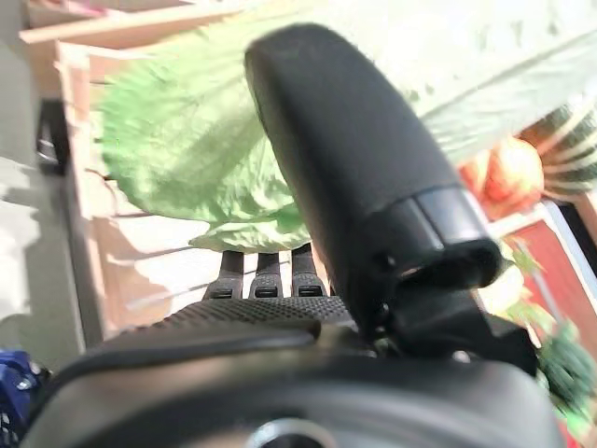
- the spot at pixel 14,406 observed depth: 33cm
